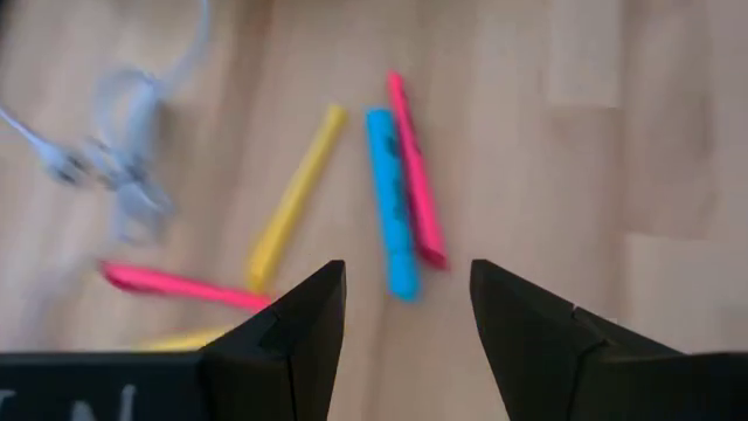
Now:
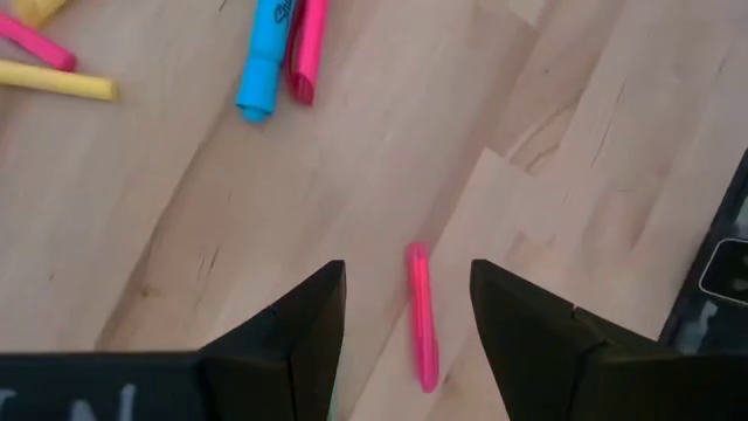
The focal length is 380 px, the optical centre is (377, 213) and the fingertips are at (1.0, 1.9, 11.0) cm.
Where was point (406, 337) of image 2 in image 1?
out of view
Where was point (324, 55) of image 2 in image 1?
[442, 224]
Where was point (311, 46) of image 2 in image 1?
[429, 223]
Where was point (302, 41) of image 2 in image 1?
[421, 224]
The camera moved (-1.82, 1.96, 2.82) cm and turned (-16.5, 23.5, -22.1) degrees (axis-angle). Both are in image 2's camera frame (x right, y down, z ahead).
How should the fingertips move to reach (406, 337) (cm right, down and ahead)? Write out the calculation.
Match in image 1: out of view, so can't triangulate
Depth ≈ 22.4 cm
Right of the camera = (x - centre x) · depth / focal length = (406 - 377) · 22.4 / 380 = 1.7 cm
Down from the camera = (y - centre y) · depth / focal length = (337 - 213) · 22.4 / 380 = 7.3 cm
From the fingertips = (right, down, depth) - fingertips = (1.7, 7.3, 22.4) - (1.0, 1.9, 11.0) = (0.7, 5.4, 11.4) cm
Would closing now pinch that exact spot? no
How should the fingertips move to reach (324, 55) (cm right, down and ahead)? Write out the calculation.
Match in image 1: (442, 224)
Lens distortion: small
Without the rotation = (442, 224) rotated by (16.5, -23.5, 22.1) degrees = (299, 107)
Shift in y = 107 - 55 = 52 px
Pixels from centre = 107 - 213 = -106 px
Depth = (focal length · move down - pixels from centre · move ahead) / shift = (380 · 1.96 - (-106) · 2.82) / 52 = (744.8 - (-298.92)) / 52 = 1043.72 / 52 = 20.1 cm
Right of the camera = (x - centre x) · depth / focal length = (324 - 377) · 20.1 / 380 = -2.8 cm
Down from the camera = (y - centre y) · depth / focal length = (55 - 213) · 20.1 / 380 = -8.4 cm
From the fingertips = (right, down, depth) - fingertips = (-2.8, -8.4, 20.1) - (1.0, 1.9, 11.0) = (-3.8, -10.3, 9.1) cm
Would closing now pinch that exact spot? no
